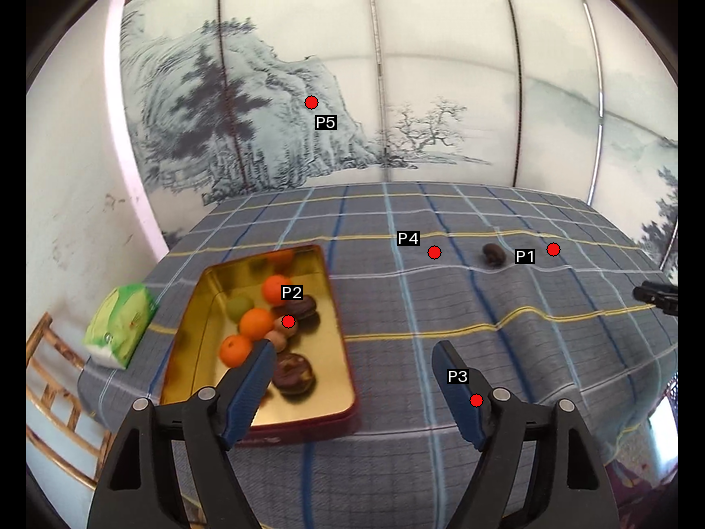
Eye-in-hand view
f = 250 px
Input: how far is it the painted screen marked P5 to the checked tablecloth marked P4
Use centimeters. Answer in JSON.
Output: {"answer_cm": 63.0}
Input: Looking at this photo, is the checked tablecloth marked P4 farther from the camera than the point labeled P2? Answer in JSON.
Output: {"answer": true}
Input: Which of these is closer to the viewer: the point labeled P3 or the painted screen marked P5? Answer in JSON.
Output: {"answer": "point labeled P3"}
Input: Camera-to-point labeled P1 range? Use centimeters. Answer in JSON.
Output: {"answer_cm": 37.0}
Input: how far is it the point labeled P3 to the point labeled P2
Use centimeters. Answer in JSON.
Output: {"answer_cm": 22.9}
